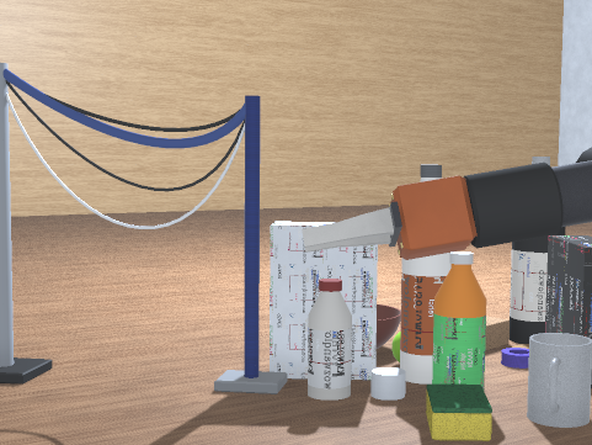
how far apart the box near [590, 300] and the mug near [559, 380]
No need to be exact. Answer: Roughly 0.2 meters.
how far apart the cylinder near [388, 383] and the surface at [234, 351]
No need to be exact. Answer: Roughly 0.3 meters.
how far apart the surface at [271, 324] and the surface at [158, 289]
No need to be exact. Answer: Roughly 0.8 meters.
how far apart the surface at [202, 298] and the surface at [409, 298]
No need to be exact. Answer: Roughly 0.8 meters.
